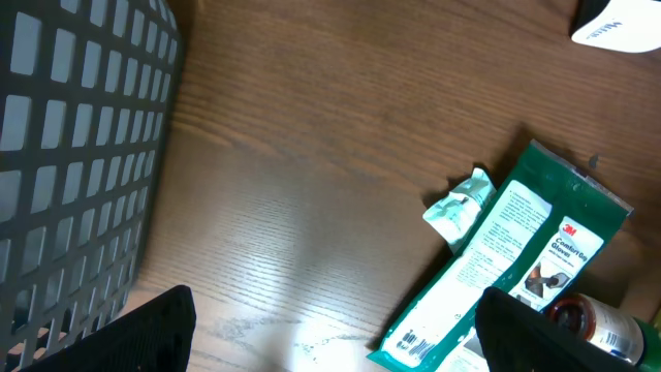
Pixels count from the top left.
quick q: the spot at pixel (360, 234) farther from cam than the spot at pixel (108, 259)?
A) No B) Yes
B) Yes
What's the camera's distance to the spot at pixel (438, 287)?
A) 57.3 cm B) 22.5 cm C) 14.1 cm D) 35.9 cm
D) 35.9 cm
Report the point-to-point distance between the spot at pixel (360, 234) and the spot at pixel (565, 179).
A) 21.8 cm B) 47.0 cm
A) 21.8 cm
